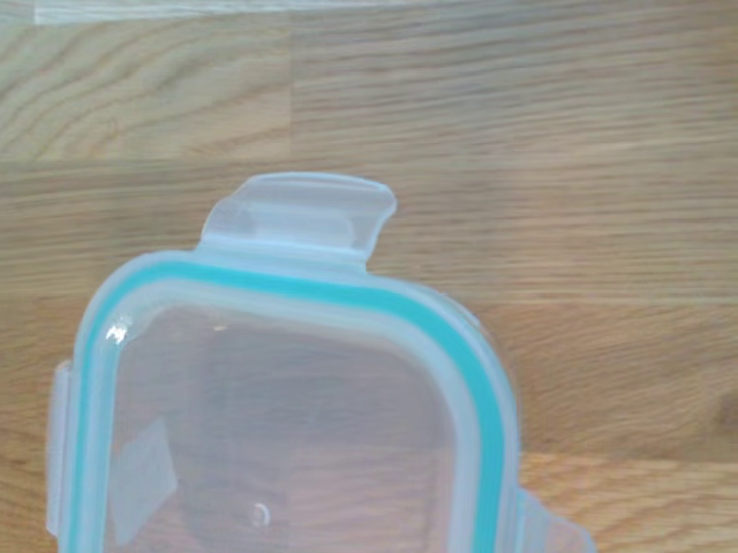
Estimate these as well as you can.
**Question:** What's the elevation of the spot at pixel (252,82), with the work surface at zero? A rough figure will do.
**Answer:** about 0 in

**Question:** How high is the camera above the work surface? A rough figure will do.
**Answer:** about 9 in

